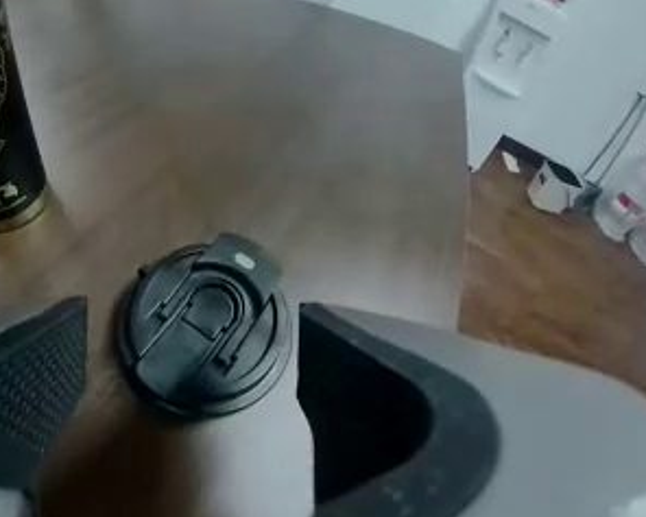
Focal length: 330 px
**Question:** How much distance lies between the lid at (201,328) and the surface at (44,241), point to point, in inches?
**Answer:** 4.9 in.

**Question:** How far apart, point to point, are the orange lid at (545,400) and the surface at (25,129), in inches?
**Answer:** I can't spot any orange lid.

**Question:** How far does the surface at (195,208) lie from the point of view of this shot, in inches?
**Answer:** 8.5 in.

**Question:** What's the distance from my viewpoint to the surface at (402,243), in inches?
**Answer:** 10.4 in.

